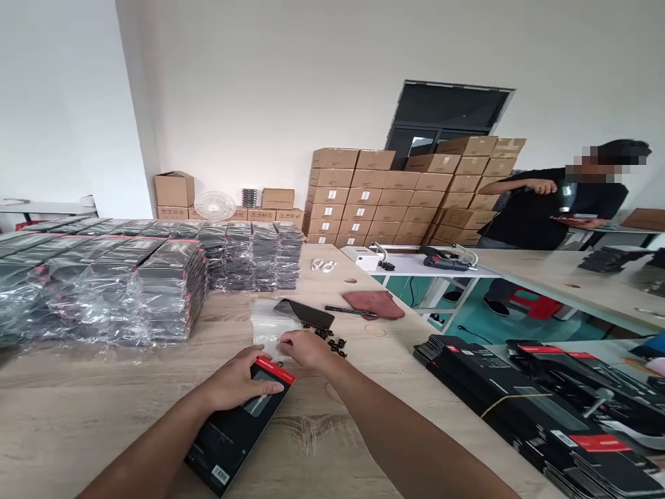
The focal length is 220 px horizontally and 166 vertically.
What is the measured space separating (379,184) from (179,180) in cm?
205.7

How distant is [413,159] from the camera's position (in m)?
2.963

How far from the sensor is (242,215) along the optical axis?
218.1 cm

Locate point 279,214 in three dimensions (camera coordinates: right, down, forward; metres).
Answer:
(-0.594, -0.526, 2.406)

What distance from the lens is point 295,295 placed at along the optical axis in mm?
718

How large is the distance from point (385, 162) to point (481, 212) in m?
1.252

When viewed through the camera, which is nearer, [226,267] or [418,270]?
[226,267]

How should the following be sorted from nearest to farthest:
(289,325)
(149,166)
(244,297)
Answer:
1. (289,325)
2. (244,297)
3. (149,166)

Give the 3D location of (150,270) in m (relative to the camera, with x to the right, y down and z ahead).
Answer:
(-0.318, 0.051, 0.319)

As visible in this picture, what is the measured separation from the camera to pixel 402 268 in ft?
4.056

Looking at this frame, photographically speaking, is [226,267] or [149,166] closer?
[226,267]

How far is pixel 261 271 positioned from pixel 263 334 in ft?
0.817

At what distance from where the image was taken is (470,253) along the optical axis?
1484 millimetres

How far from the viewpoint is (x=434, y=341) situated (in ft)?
1.819

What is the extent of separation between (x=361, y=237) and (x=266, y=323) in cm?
238.1

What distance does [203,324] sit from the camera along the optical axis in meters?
0.509

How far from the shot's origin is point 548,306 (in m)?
2.607

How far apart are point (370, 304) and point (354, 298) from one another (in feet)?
0.171

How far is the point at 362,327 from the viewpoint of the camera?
25.37 inches

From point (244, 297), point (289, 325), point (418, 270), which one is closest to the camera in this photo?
point (289, 325)

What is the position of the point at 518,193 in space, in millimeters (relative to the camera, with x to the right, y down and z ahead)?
(1108, -473, 1810)

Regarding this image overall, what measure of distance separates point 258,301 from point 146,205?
2088 millimetres

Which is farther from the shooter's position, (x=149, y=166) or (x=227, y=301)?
(x=149, y=166)
